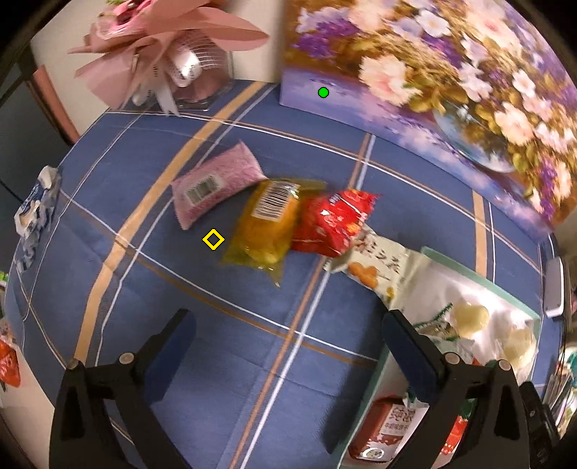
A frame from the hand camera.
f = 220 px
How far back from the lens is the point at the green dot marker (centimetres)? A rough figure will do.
Roughly 26 cm
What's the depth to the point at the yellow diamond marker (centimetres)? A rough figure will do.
Roughly 21 cm
